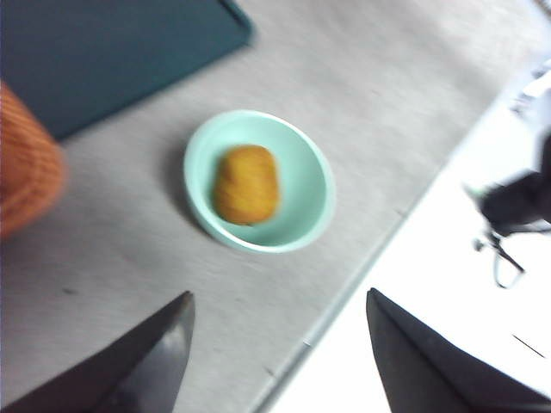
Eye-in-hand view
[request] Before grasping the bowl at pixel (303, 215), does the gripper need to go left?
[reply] no
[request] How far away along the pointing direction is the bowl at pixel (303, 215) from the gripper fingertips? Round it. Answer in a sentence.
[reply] The gripper's remaining advance to be level with the bowl at pixel (303, 215) is 21 centimetres.
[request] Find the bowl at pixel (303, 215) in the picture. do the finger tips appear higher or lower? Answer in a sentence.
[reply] The finger tips are lower in the picture.
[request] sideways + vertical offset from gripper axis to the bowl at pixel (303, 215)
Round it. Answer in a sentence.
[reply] The in-plane displacement from the gripper axis to the bowl at pixel (303, 215) amounts to 2 centimetres to the right and 5 centimetres down.
